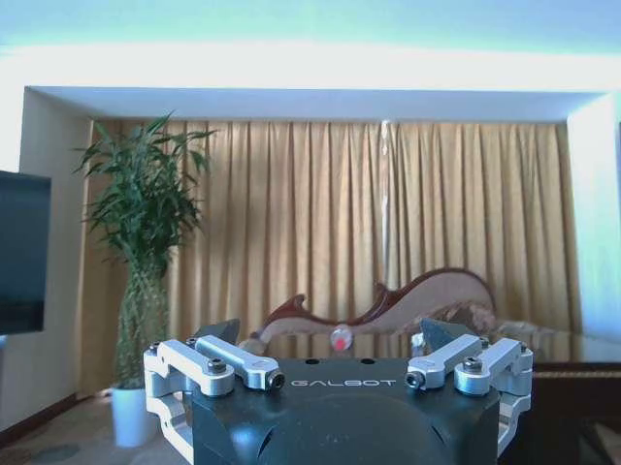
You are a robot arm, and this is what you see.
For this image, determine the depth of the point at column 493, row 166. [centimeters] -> approx. 335.5 cm
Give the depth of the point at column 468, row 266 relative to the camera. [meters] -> approx. 3.243 m
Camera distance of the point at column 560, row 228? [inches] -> approx. 129.5 in
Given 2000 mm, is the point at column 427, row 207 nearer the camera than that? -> no
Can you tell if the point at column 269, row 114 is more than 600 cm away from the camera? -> no
